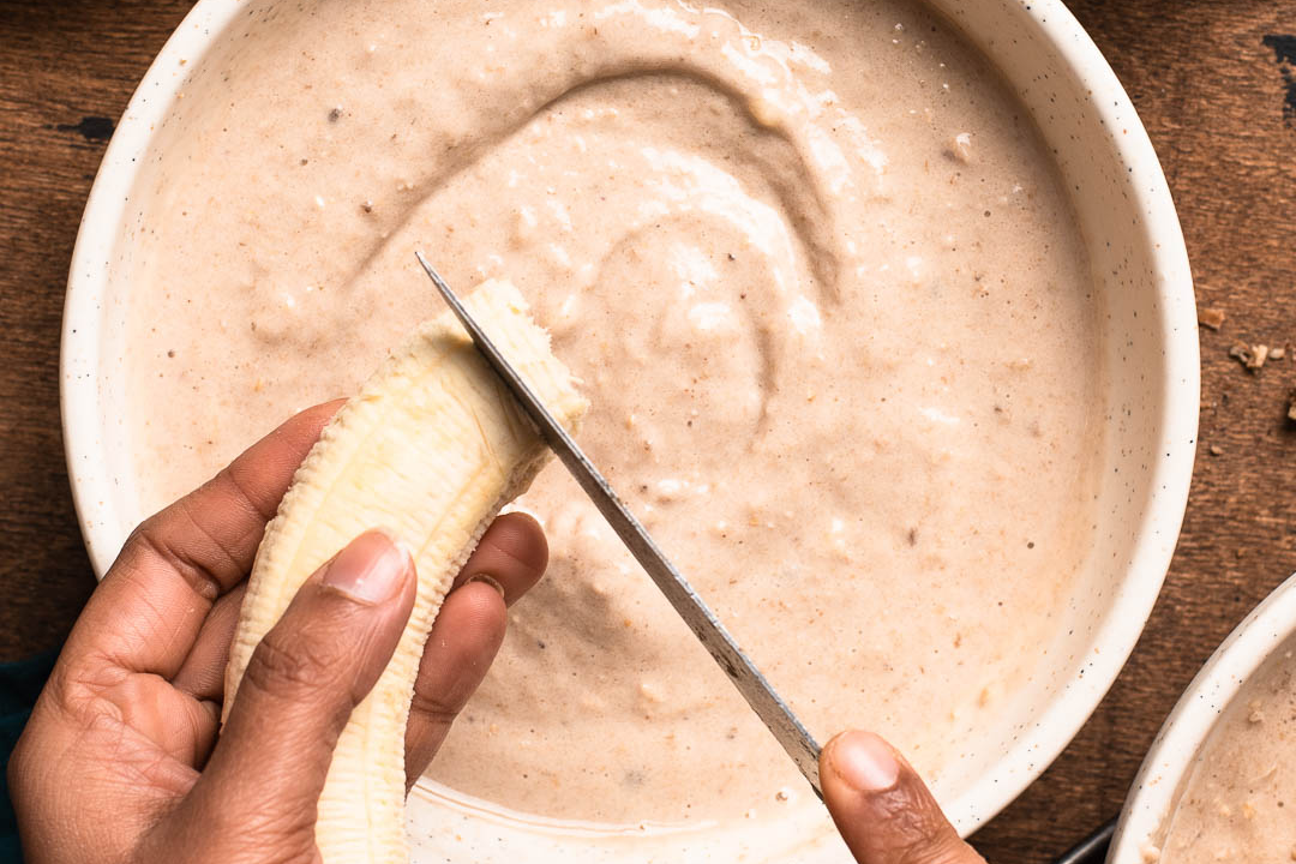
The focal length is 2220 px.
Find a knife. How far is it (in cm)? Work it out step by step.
Location: (643, 547)
Edge pixels: (418, 250), (816, 790)
Span in pixels = sqrt((816 - 418)^2 + (790 - 250)^2) = 671 px
True span ≈ 12.8 cm
Distance = focal length * true span / span in pixels = 2220 * 12.8 / 671 = 42.3 cm
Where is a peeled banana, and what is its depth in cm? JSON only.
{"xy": [437, 509], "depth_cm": 42.5}
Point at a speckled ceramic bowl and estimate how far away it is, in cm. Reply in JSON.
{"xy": [1062, 114], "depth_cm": 48.6}
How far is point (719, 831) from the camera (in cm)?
49.7
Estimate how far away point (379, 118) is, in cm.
49.5
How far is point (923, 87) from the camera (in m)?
0.50
